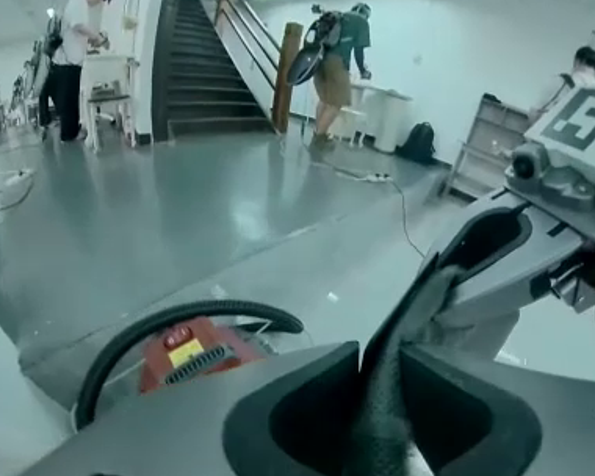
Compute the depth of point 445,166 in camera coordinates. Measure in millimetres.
2509 mm
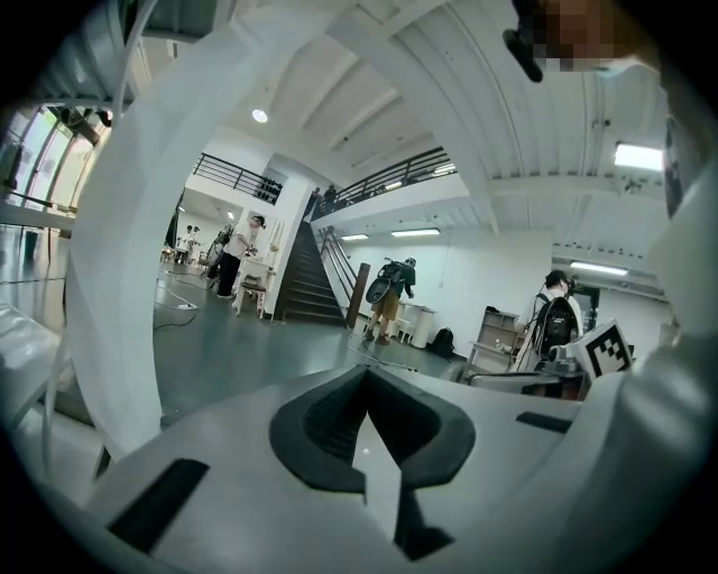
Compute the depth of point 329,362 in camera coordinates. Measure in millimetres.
1523 mm
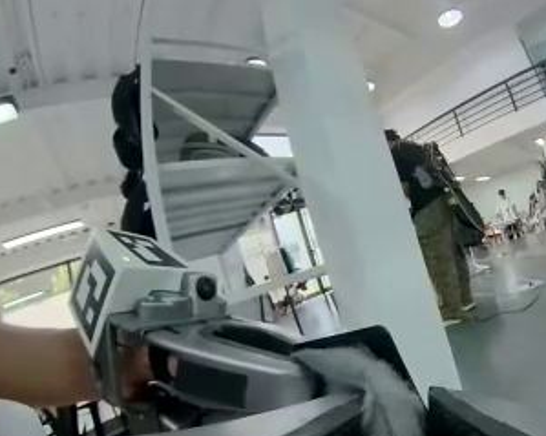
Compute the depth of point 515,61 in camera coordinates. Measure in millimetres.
4189 mm
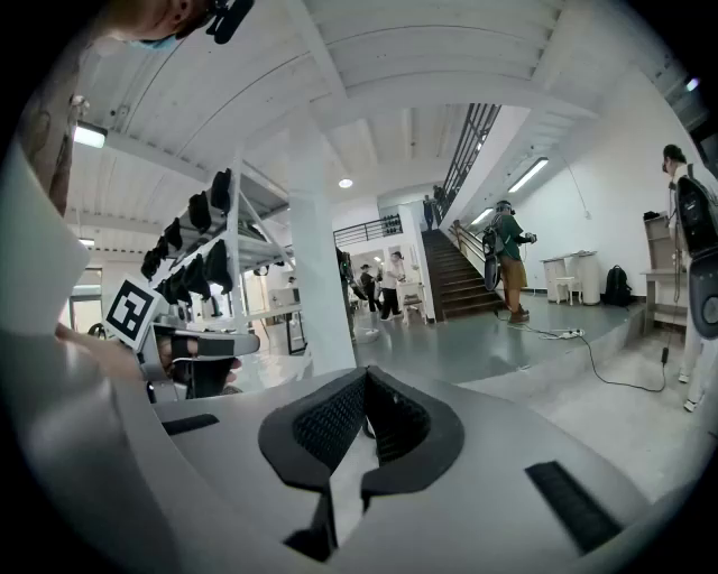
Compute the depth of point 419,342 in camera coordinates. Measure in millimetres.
1980 mm
